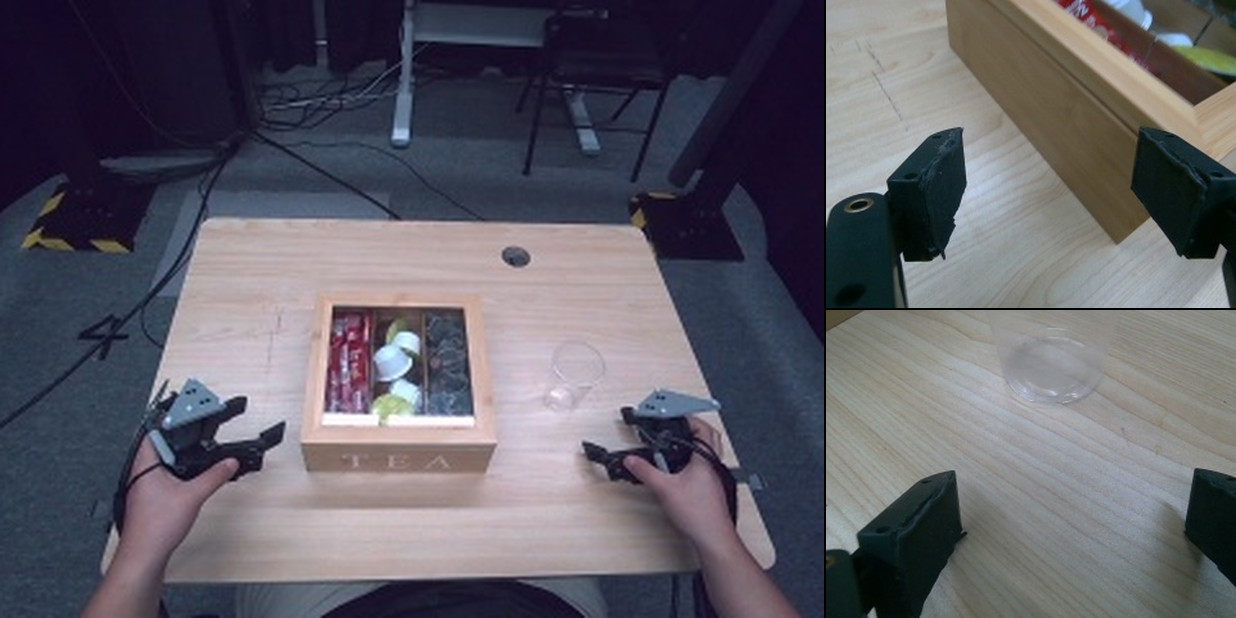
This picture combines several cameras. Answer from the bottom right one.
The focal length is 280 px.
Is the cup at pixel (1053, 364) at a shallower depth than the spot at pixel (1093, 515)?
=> no
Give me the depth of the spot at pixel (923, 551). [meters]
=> 0.065 m
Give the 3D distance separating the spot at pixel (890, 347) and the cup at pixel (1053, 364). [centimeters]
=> 8.9 cm
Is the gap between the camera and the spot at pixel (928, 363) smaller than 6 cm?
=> no
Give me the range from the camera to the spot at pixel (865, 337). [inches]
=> 6.2 in
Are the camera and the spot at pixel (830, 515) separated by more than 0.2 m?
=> no
